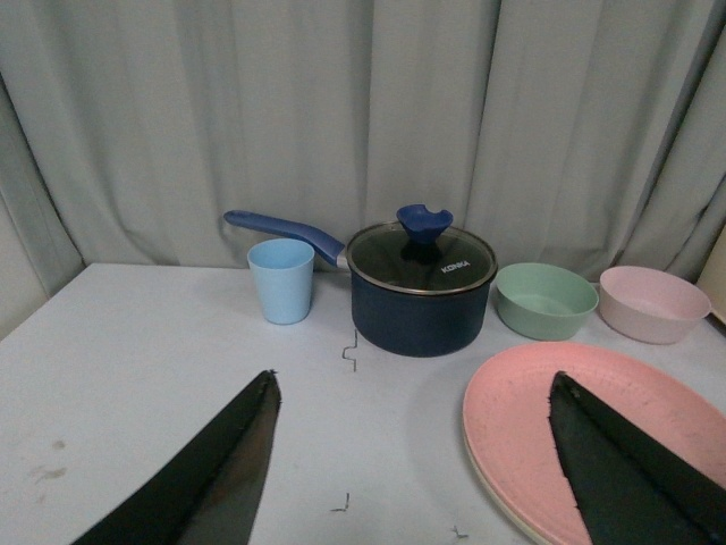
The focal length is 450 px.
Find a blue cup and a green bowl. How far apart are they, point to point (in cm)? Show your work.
Blue cup: pixel (280, 309), depth ≈ 52.8 cm
Green bowl: pixel (546, 301), depth ≈ 59.0 cm
Difference across the image ≈ 33.5 cm
Depth difference = 59.0 - 52.8 = 6.2 cm
Straight-line distance = √(difference across the image² + depth difference²) = √(33.5² + 6.2²) = 34.1 cm
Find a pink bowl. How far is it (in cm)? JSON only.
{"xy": [633, 309], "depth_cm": 51.3}
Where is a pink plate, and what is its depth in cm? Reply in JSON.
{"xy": [511, 442], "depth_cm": 38.7}
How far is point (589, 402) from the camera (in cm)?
8.7
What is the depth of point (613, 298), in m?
0.535
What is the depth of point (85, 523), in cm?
33.6
